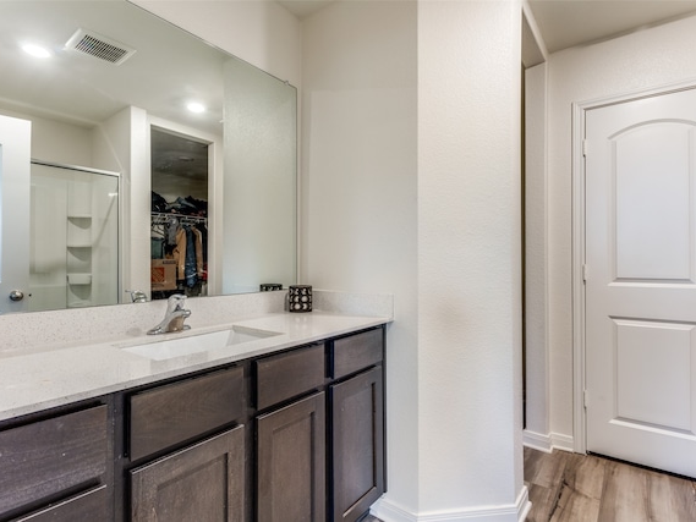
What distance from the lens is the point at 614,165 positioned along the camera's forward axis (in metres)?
2.16

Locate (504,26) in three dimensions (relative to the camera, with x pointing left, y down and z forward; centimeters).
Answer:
(-66, -100, 159)

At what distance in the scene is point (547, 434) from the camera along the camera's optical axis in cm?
229

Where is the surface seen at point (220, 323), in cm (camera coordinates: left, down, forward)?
(57, 28, 167)

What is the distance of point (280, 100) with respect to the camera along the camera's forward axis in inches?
80.1

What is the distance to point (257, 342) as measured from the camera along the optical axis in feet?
4.10

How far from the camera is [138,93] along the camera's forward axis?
4.84 ft

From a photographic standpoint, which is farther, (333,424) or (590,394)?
(590,394)

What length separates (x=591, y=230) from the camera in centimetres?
222

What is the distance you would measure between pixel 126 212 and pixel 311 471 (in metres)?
1.19

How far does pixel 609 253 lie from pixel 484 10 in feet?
4.92

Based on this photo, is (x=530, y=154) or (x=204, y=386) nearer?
(x=204, y=386)

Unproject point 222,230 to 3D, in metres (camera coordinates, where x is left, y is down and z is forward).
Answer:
(0.60, -0.15, 1.78)

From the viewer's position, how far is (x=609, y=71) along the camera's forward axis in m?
2.18

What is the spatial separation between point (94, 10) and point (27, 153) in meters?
0.57

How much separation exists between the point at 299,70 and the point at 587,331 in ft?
7.49

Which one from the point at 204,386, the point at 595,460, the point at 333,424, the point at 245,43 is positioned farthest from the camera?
the point at 595,460

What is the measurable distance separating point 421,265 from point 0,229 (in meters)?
1.48

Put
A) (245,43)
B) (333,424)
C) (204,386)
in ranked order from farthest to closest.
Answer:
1. (245,43)
2. (333,424)
3. (204,386)

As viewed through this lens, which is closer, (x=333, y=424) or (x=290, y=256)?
(x=333, y=424)

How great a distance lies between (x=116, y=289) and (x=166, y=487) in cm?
77

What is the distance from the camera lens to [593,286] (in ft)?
7.27

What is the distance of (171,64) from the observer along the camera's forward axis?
157cm
